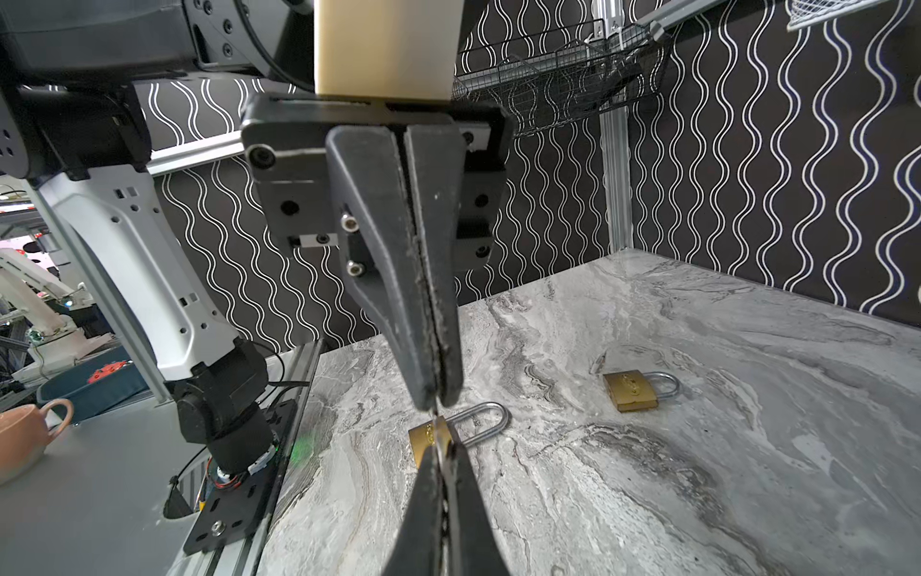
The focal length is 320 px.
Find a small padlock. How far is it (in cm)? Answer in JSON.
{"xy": [631, 390], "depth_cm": 34.7}
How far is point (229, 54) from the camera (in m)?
0.19
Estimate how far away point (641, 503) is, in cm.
26.2
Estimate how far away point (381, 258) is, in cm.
9.2
